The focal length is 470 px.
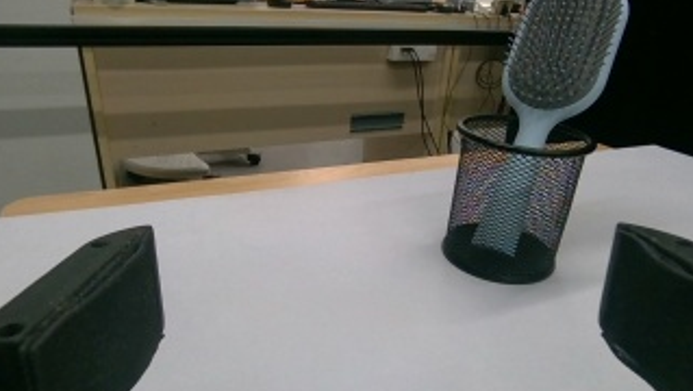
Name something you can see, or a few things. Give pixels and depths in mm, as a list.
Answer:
- cup (513, 200): 304 mm
- hairbrush (559, 57): 333 mm

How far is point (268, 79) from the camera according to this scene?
4.759 feet

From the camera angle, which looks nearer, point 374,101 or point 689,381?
point 689,381

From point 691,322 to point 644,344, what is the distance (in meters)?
0.011

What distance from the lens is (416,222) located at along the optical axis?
40.5 centimetres

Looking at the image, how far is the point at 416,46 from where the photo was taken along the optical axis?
1570mm

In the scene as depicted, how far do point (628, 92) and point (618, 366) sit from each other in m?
1.148

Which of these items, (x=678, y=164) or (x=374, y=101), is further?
(x=374, y=101)

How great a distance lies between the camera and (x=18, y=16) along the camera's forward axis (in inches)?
42.78

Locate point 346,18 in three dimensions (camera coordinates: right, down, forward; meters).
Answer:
(-0.002, -0.521, 1.407)

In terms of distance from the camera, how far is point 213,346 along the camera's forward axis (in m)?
0.246

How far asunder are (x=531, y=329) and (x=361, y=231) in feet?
0.496

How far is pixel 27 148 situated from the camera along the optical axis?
1.201 meters

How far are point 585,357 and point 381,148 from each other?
1.751 metres

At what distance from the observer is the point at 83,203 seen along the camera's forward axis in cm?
44.6

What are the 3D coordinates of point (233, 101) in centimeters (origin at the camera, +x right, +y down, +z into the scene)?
(-34.7, -28.8, 143.6)

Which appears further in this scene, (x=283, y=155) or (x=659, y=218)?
(x=283, y=155)

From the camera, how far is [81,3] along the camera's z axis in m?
1.163
